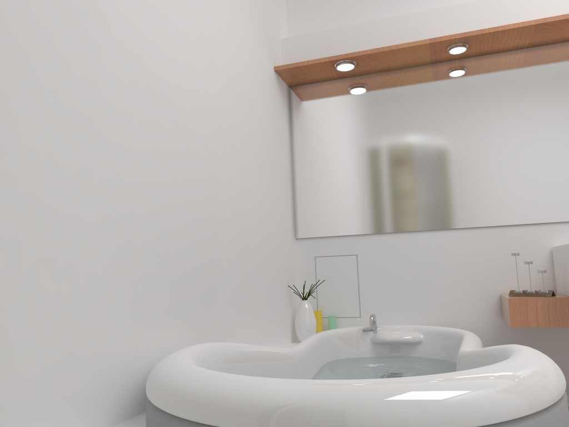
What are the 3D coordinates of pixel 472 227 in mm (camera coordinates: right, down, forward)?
(946, 68, 2479)

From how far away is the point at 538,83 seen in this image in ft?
8.04

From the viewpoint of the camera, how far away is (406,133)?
2635mm

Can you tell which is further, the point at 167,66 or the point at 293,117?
the point at 293,117

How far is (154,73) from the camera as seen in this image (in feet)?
4.96

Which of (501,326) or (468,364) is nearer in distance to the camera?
(468,364)

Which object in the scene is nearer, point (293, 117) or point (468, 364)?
point (468, 364)

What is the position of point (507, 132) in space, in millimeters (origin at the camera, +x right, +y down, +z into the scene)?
(1120, -409, 2474)

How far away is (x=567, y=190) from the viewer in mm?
2362

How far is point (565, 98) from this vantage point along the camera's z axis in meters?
2.40

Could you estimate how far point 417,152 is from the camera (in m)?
2.61

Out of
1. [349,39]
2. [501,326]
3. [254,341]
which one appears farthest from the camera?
[349,39]

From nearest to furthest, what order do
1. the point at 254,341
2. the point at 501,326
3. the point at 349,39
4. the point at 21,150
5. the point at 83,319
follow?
1. the point at 21,150
2. the point at 83,319
3. the point at 254,341
4. the point at 501,326
5. the point at 349,39

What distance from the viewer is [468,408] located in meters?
0.82

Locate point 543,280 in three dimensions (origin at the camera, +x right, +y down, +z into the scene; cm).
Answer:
(112, 29, 214)

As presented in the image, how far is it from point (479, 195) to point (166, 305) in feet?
5.62

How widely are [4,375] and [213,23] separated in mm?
1490

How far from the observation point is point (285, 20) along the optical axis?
2916 millimetres

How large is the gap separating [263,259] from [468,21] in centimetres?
156

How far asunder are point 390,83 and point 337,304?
124 centimetres

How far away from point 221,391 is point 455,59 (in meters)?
2.27

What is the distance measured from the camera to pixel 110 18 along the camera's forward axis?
1.33 metres

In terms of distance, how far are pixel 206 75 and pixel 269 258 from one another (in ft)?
3.01
